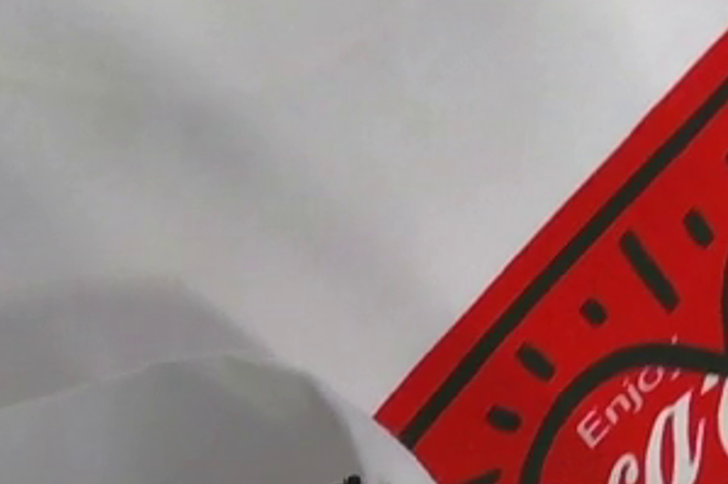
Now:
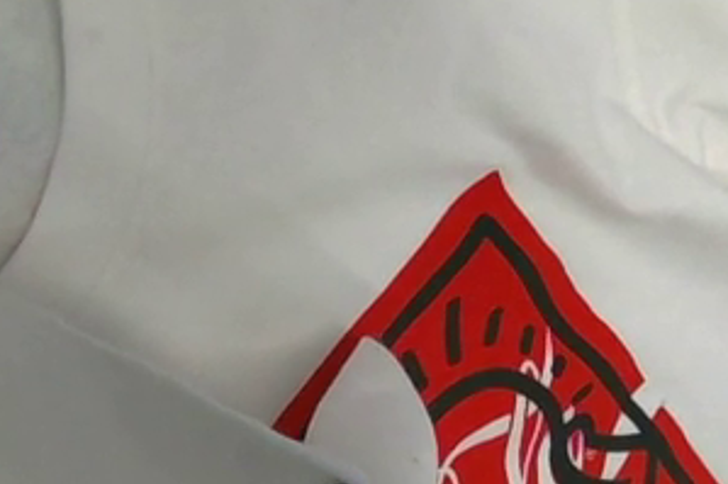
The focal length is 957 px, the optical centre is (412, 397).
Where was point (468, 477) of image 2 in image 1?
out of view
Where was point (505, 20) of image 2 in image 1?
out of view
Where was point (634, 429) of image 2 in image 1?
out of view
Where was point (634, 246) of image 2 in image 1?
out of view
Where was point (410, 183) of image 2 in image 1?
out of view
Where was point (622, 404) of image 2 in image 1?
out of view
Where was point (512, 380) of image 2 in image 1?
out of view
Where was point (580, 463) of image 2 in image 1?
out of view
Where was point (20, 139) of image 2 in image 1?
out of view
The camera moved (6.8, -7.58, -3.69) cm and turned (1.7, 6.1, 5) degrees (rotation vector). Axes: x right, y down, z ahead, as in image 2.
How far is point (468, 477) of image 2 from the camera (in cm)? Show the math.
Same point in image 1: out of view, so can't triangulate
Depth by eye ~ 35.6 cm
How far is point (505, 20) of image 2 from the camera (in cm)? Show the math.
Same point in image 1: out of view, so can't triangulate
Depth by eye ~ 29.6 cm
